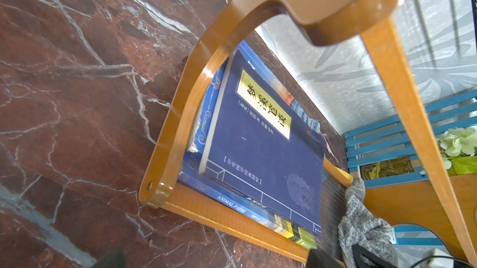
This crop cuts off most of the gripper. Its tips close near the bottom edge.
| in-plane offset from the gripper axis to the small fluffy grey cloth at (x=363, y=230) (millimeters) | right 285; down 203 |
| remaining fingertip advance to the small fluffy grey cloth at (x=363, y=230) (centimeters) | 20 |
